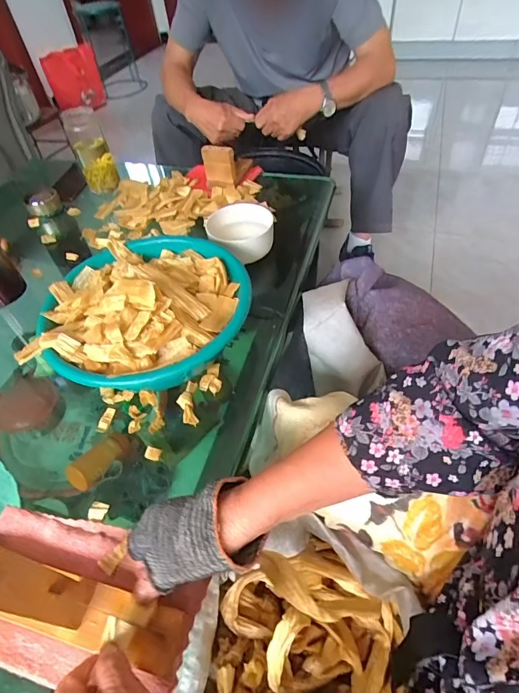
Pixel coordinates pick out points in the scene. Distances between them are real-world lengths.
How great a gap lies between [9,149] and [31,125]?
63.4cm

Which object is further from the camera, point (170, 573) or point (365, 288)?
point (365, 288)

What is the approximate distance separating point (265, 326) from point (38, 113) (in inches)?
63.38

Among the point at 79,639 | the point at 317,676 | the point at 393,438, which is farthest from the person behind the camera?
the point at 317,676

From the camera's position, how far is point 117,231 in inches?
31.44

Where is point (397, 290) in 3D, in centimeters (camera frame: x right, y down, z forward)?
(24.2, -9.9, 70.1)

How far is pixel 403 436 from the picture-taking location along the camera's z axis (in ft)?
0.999

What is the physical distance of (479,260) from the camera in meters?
1.362

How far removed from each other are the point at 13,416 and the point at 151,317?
38.4 centimetres

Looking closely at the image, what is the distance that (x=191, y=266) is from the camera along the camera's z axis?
567 mm

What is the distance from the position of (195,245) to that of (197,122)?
594 millimetres

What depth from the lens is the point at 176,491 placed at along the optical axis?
732mm

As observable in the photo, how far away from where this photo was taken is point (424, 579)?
39.0cm

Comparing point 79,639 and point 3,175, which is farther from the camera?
point 3,175

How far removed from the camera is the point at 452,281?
1.315m

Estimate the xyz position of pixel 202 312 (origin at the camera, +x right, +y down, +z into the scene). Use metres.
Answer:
(-0.072, -0.043, 0.503)

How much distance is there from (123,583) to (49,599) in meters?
0.086

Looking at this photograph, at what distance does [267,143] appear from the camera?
105.6 centimetres

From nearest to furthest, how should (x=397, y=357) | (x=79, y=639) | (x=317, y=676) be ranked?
(x=79, y=639) < (x=317, y=676) < (x=397, y=357)

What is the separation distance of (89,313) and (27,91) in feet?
5.688

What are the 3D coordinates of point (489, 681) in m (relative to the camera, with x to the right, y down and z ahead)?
(0.116, 0.169, 0.202)

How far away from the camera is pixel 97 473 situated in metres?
0.702

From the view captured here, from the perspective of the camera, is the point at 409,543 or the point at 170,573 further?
the point at 409,543
